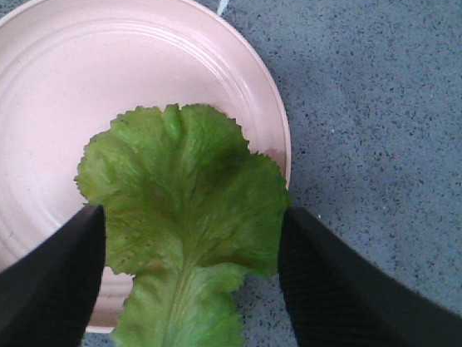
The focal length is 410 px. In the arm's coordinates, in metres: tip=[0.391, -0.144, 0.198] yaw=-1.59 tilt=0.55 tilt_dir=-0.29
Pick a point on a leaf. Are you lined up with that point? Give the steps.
Leaf: at (194, 205)
Where the gripper would land: (163, 220)
Error right in the image ~ 0.016 m
Error up in the image ~ 0.008 m
Image right, in the arm's axes = (cos(yaw), sin(yaw)) = (cos(-1.59), sin(-1.59)) = (-0.019, -1.000)
Image up, in the arm's axes = (-sin(yaw), cos(yaw)) = (1.000, -0.019)
Move = error right * image right + error up * image up = 0.016 * (-0.019, -1.000) + 0.008 * (1.000, -0.019) = (0.008, -0.016) m
New position = tip + move = (0.391, -0.144) + (0.008, -0.016) = (0.399, -0.160) m
Distance to move = sqrt(0.008**2 + (-0.016)**2) = 0.018 m
Lined up (within 0.02 m)? 0.018 < 0.02, so yes
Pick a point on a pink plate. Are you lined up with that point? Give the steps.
Pink plate: at (90, 52)
Where the gripper would land: (163, 220)
Error right in the image ~ -0.045 m
Error up in the image ~ 0.101 m
Image right, in the arm's axes = (cos(yaw), sin(yaw)) = (cos(-1.59), sin(-1.59)) = (-0.019, -1.000)
Image up, in the arm's axes = (-sin(yaw), cos(yaw)) = (1.000, -0.019)
Move = error right * image right + error up * image up = -0.045 * (-0.019, -1.000) + 0.101 * (1.000, -0.019) = (0.102, 0.043) m
New position = tip + move = (0.391, -0.144) + (0.102, 0.043) = (0.493, -0.101) m
Distance to move = sqrt(0.102**2 + 0.043**2) = 0.111 m
Lined up (within 0.02 m)? 0.111 >= 0.02, so no
